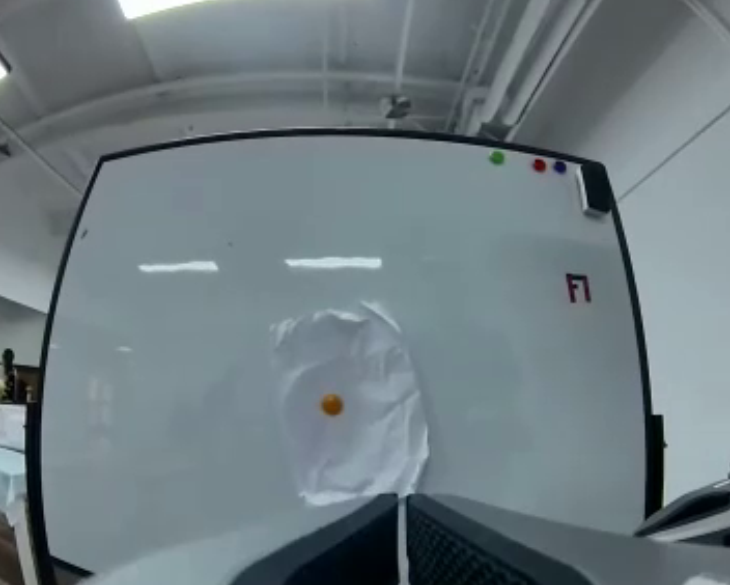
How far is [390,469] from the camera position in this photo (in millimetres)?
389

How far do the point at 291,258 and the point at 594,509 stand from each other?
0.691 metres

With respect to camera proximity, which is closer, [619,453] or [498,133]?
[619,453]

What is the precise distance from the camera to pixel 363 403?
0.447m

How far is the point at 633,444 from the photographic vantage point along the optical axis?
40.8 cm

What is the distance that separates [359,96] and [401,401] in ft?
8.902

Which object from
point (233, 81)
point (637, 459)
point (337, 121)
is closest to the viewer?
point (637, 459)

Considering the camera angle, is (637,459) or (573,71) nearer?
(637,459)

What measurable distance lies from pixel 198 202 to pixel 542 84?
1.907 meters

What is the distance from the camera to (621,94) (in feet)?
4.094

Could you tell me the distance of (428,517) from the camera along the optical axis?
8.1 cm

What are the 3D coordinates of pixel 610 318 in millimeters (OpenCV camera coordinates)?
(469, 35, 495)

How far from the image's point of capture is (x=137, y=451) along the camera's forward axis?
43.4 centimetres

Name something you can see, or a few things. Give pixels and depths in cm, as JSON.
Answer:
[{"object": "orange magnet", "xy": [332, 407], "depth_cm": 44.9}, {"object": "whiteboard", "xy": [175, 378], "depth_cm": 47.5}]

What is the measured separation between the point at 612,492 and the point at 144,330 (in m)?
0.888

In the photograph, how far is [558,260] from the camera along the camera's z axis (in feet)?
1.758

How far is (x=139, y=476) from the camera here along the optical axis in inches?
16.50

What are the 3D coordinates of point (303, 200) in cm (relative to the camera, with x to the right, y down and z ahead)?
(-11.4, -17.2, 58.3)
